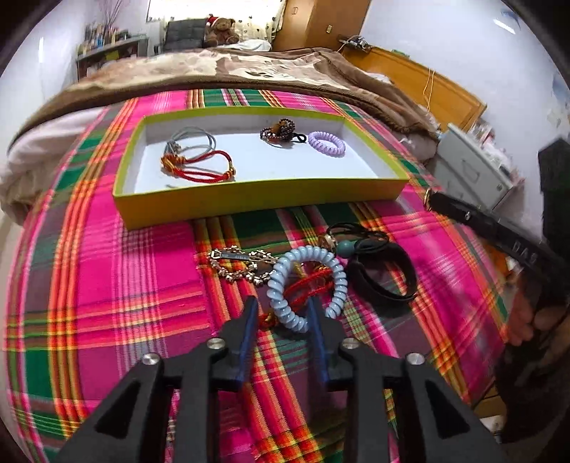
The vector from the teal bead seen at column 344, row 248 to the plaid blanket seen at column 107, row 271 has a length of 0.17 metres.
The teal bead seen at column 344, row 248 sits 0.15 metres from the camera.
The camera is separated from the plaid blanket seen at column 107, row 271 by 0.12 metres.
The actual distance between pixel column 343, row 235 and the tray seen at column 257, row 205 is close to 0.08 metres.
